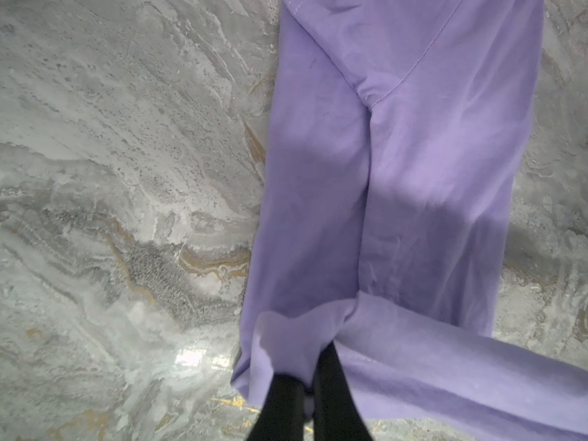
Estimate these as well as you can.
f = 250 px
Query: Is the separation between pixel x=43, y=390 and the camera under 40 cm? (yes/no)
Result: yes
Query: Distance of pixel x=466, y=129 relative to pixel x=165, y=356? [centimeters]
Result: 29.4 cm
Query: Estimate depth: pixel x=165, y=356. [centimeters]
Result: 19.6 cm
